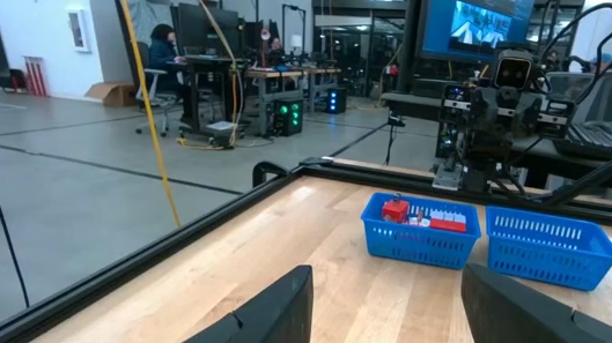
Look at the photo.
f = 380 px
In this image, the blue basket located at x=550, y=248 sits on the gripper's right.
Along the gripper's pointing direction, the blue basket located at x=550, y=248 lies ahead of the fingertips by twenty-nine centimetres.
